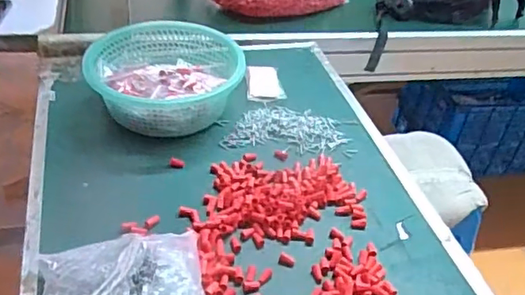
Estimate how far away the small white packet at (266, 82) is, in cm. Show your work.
Endpoints: (247, 95), (286, 95)
Real size: about 7.9 cm
Size in pixels = 286 - 247 = 39 px
Focal length: about 550 px
Distance from the camera = focal length * real size / size in pixels = 550 * 7.9 / 39 = 111.4 cm
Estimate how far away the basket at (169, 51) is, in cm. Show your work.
Endpoints: (81, 72), (245, 72)
Real size: about 30.5 cm
Size in pixels = 245 - 81 = 164 px
Distance from the camera = focal length * real size / size in pixels = 550 * 30.5 / 164 = 102.3 cm
